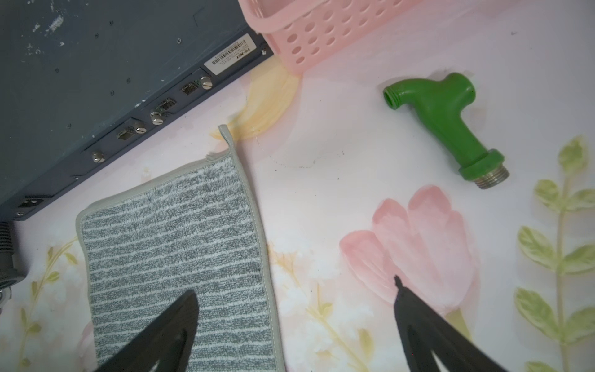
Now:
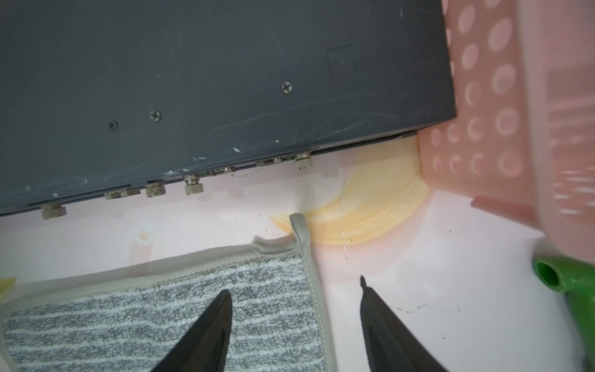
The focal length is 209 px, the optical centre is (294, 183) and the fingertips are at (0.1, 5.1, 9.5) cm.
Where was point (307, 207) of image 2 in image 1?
[229, 120]
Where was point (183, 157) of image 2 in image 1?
[141, 94]
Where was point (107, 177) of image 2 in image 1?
[112, 118]
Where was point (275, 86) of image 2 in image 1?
[172, 42]
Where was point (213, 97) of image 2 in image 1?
[150, 60]
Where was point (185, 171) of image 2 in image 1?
[144, 102]
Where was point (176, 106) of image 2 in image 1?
[136, 72]
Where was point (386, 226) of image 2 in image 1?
[278, 113]
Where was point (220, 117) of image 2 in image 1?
[154, 68]
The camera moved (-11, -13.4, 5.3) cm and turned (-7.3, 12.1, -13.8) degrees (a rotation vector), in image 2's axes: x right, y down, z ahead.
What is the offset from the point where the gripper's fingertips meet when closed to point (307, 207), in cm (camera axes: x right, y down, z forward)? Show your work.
In image 1: (229, 120)
Lens distortion: small
Without the rotation = (229, 120) rotated by (7.3, -12.1, 13.8) degrees = (195, 61)
Shift in y = 61 - 207 = -146 px
Pixels from centre = 61 - 183 = -122 px
Depth = (focal length * move down - pixels from centre * move ahead) / shift = (209 * (-13.4) - (-122) * 5.3) / (-146) = (-2800.6 - (-646.6)) / (-146) = -2154 / (-146) = 14.8 cm
Right of the camera = (x - centre x) * depth / focal length = (307 - 294) * 14.8 / 209 = 0.9 cm
Down from the camera = (y - centre y) * depth / focal length = (207 - 183) * 14.8 / 209 = 1.7 cm
Offset = (right, down, depth) - fingertips = (0.9, 1.7, 14.8) - (0.1, 5.1, 9.5) = (0.8, -3.4, 5.3) cm
Would closing now pinch that exact spot? no
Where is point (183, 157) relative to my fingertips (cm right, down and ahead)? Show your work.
In image 1: (141, 94)
Lens distortion: small
Without the rotation = (141, 94) rotated by (7.3, -12.1, 13.8) degrees = (81, -15)
Shift in y = -15 - 157 = -172 px
Pixels from centre = -15 - 183 = -198 px
Depth = (focal length * move down - pixels from centre * move ahead) / shift = (209 * (-13.4) - (-198) * 5.3) / (-172) = (-2800.6 - (-1049.4)) / (-172) = -1751.2 / (-172) = 10.2 cm
Right of the camera = (x - centre x) * depth / focal length = (183 - 294) * 10.2 / 209 = -5.4 cm
Down from the camera = (y - centre y) * depth / focal length = (157 - 183) * 10.2 / 209 = -1.3 cm
Offset = (right, down, depth) - fingertips = (-5.4, -1.3, 10.2) - (0.1, 5.1, 9.5) = (-5.5, -6.4, 0.7) cm
Would closing now pinch that exact spot? no
